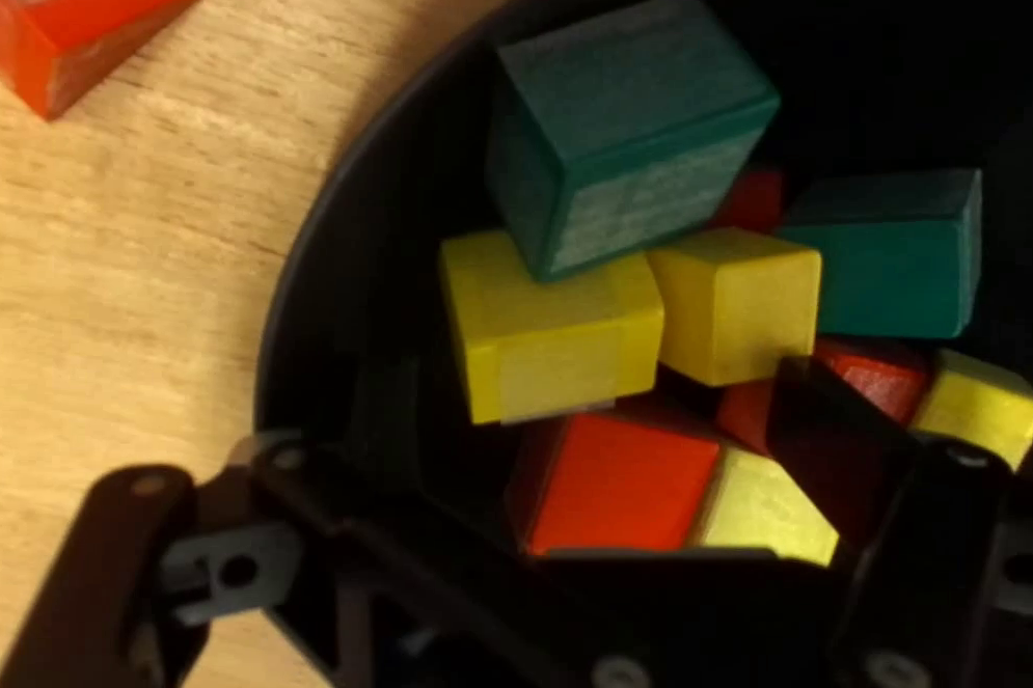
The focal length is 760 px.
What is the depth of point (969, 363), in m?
0.166
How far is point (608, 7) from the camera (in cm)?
13.4
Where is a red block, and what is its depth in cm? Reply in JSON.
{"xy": [631, 487], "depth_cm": 17.4}
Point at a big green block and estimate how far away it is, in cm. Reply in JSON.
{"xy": [631, 139], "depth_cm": 12.3}
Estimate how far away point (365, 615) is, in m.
0.096
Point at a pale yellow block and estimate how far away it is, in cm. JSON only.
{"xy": [767, 511], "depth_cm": 17.5}
